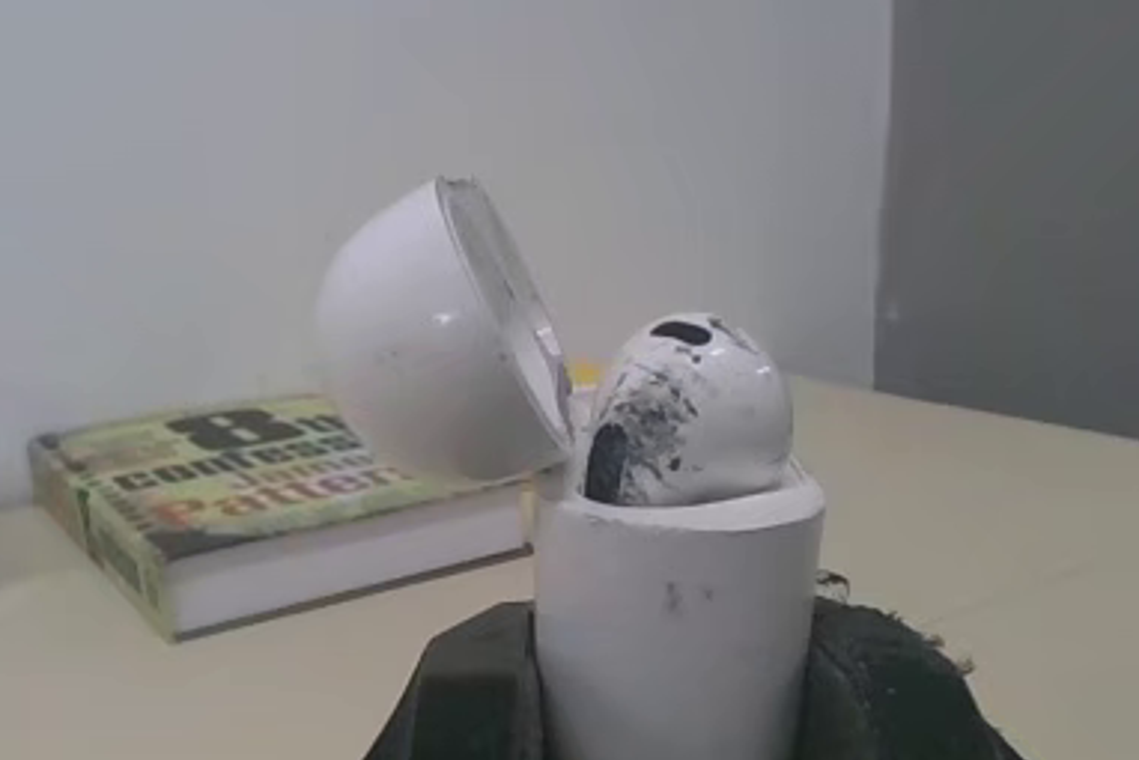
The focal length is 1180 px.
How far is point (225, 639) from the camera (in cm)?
42.9
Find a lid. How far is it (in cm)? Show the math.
Location: (448, 377)
Edges: (373, 220), (502, 479)
Size in pixels = √((502 − 373)² + (479 − 220)²) = 289 px
Real size ≈ 1.9 cm
Depth = focal length × real size ÷ size in pixels = 1180 × 1.9 ÷ 289 = 7.8 cm
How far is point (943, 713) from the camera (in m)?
0.074
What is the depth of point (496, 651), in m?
0.083
